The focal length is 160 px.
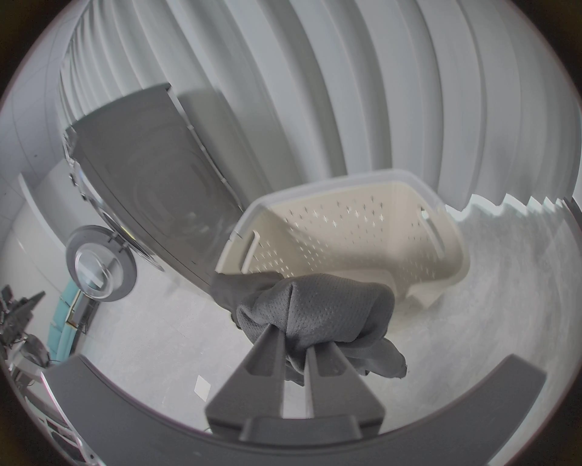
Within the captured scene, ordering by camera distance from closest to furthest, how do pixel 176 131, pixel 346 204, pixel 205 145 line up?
pixel 346 204 < pixel 176 131 < pixel 205 145

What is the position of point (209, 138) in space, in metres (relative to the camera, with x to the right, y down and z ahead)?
(-0.355, -0.410, 0.576)

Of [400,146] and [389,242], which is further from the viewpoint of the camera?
[400,146]

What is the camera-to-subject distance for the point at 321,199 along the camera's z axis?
36.2 cm

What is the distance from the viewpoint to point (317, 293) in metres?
0.07

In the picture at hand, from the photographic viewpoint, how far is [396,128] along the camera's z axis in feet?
1.41

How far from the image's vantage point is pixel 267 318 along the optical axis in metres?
0.08

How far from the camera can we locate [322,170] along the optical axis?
22.98 inches

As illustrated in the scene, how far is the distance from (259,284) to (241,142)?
660 mm

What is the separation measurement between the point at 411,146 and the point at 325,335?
2.154 ft

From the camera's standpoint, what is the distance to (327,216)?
0.39m

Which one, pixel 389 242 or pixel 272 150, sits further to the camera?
pixel 272 150

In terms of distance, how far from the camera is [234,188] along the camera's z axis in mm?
729

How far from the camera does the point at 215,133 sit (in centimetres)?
57.5

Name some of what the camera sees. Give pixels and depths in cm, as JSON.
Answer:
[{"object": "grey knit fabric", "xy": [321, 309], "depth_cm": 6.9}]

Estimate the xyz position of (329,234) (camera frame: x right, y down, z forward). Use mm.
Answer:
(106, 7, 433)

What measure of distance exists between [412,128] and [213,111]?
2.530 ft

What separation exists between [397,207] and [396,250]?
0.13 meters
